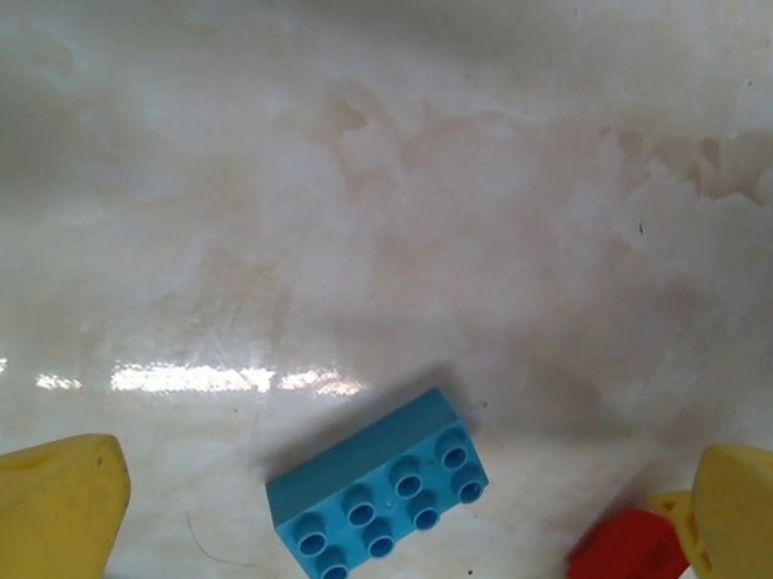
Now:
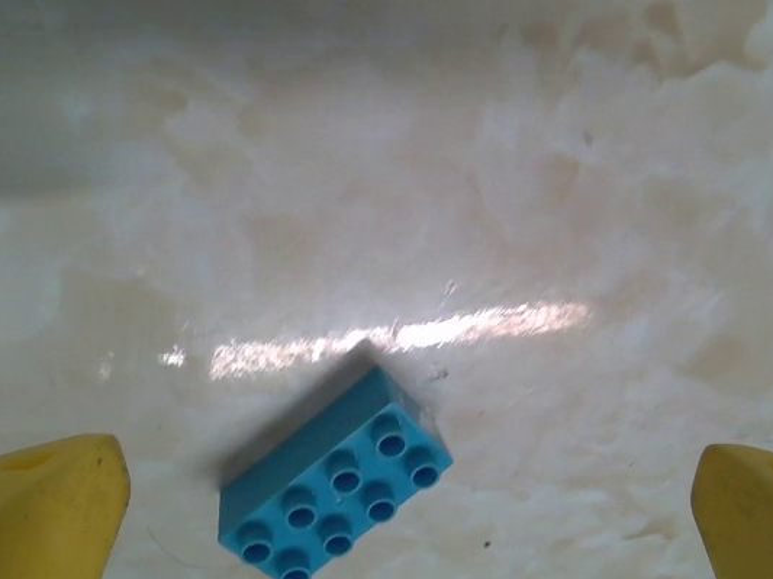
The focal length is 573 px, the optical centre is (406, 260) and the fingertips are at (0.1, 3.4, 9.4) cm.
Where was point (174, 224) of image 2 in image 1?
[319, 222]
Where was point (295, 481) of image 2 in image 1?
[361, 479]
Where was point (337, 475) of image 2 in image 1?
[404, 478]
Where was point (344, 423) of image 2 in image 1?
[410, 431]
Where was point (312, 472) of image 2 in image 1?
[380, 472]
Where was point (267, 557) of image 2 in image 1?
[319, 551]
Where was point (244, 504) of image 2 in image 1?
[298, 497]
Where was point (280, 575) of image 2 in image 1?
[321, 571]
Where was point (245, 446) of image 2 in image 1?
[304, 442]
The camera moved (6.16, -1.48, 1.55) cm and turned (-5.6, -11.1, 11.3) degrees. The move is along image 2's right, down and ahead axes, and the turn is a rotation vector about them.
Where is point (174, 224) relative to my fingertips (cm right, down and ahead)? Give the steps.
Same point in image 1: (319, 222)
Lens distortion: small
Without the rotation = (319, 222) rotated by (5.6, 11.1, -11.3) degrees = (418, 173)
Parallax in x = 418 − 174 = 244 px
Pixels from centre = 418 − 406 = 12 px
Depth = (focal length × move right − pixels from centre × move ahead) ÷ parallax = (573 × 6.16 − 12 × 1.55) ÷ 244 = (3529.68 − 18.6) ÷ 244 = 3511.08 ÷ 244 = 14.4 cm
Right of the camera = (x − centre x) × depth ÷ focal length = (174 − 406) × 14.4 ÷ 573 = -5.8 cm
Down from the camera = (y − centre y) × depth ÷ focal length = (224 − 260) × 14.4 ÷ 573 = -0.9 cm
From the fingertips = (right, down, depth) − fingertips = (-5.8, -0.9, 14.4) − (0.1, 3.4, 9.4) = (-5.9, -4.3, 5.0) cm
Between the fingers? no
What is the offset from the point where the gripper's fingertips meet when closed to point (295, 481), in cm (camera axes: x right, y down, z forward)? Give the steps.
Same point in image 1: (361, 479)
Lens distortion: small
Without the rotation = (361, 479) rotated by (5.6, 11.1, -11.3) degrees = (509, 413)
Parallax in x = 509 − 295 = 214 px
Pixels from centre = 509 − 406 = 103 px
Depth = (focal length × move right − pixels from centre × move ahead) ÷ parallax = (573 × 6.16 − 103 × 1.55) ÷ 214 = (3529.68 − 159.65) ÷ 214 = 3370.03 ÷ 214 = 15.7 cm
Right of the camera = (x − centre x) × depth ÷ focal length = (295 − 406) × 15.7 ÷ 573 = -3.0 cm
Down from the camera = (y − centre y) × depth ÷ focal length = (481 − 260) × 15.7 ÷ 573 = 6.1 cm
From the fingertips = (right, down, depth) − fingertips = (-3.0, 6.1, 15.7) − (0.1, 3.4, 9.4) = (-3.1, 2.7, 6.3) cm
Between the fingers? no
